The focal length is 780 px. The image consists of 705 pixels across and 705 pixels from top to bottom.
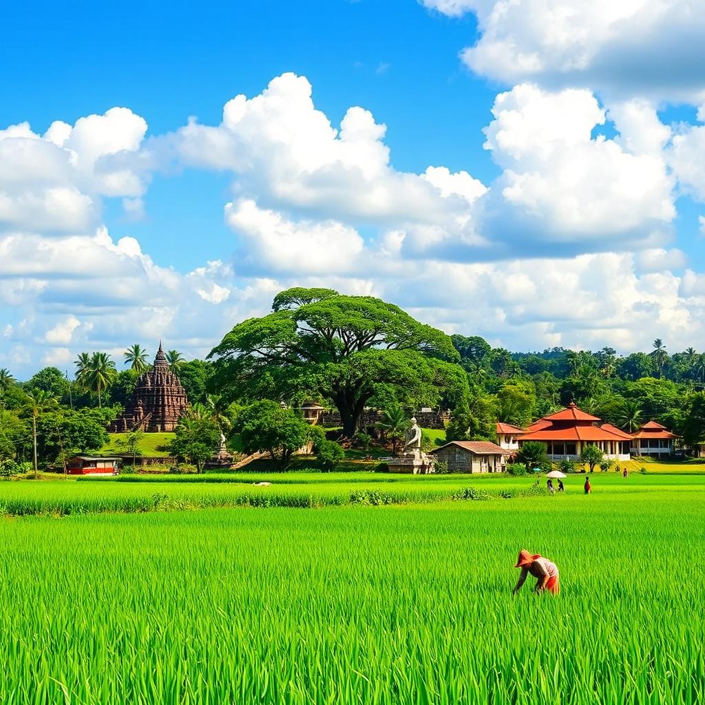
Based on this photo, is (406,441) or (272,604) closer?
(272,604)

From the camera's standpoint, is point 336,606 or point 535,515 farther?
point 535,515

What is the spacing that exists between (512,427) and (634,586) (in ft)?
225

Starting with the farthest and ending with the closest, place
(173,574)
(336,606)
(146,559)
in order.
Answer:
(146,559)
(173,574)
(336,606)

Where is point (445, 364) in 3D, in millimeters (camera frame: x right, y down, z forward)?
(6955, 898, 58156)

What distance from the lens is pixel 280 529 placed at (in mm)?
19766

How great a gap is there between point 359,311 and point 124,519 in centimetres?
3546

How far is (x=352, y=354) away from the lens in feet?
179

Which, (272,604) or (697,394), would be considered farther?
(697,394)

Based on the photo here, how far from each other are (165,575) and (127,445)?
224ft

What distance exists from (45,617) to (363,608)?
3.29 metres

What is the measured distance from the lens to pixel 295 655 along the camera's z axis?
5.98 meters

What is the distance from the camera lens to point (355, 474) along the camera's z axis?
48750 millimetres

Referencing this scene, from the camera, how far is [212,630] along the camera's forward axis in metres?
6.97

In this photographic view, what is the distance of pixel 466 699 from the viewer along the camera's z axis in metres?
4.64

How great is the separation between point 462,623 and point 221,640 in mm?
2378

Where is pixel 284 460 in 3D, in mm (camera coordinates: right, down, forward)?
(-4893, 7823, 56281)

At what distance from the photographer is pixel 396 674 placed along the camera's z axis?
5.18 metres

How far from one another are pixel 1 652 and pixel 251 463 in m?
53.1

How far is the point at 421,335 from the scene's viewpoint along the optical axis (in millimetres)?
59094

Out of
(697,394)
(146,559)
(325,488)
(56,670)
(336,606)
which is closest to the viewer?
(56,670)

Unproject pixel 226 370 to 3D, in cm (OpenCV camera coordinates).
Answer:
(-925, 129, 5741)

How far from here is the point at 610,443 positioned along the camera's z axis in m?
70.4
